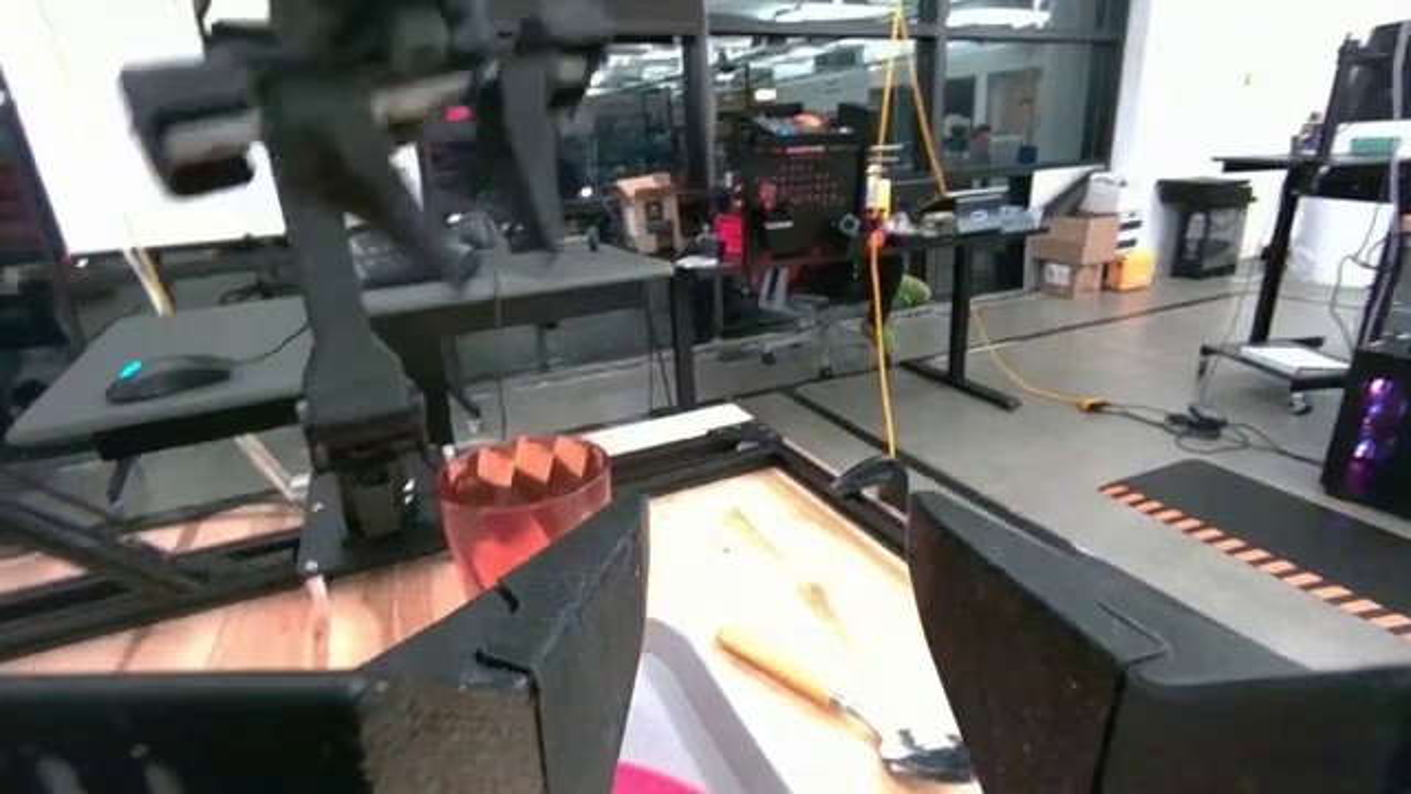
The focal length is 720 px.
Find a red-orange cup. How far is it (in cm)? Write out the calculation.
Pixel: (525, 486)
Endpoints: (448, 540), (588, 441)
Apparent span = √((588 - 448)² + (540 - 441)²) = 171 px
Physical span ≈ 9.1 cm
Distance = focal length × physical span / apparent span = 720 × 9.1 / 171 = 38.3 cm
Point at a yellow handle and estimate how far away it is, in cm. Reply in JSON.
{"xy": [746, 647], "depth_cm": 46.9}
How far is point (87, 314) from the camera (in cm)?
256.9
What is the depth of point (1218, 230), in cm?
522.3
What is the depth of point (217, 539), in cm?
62.4
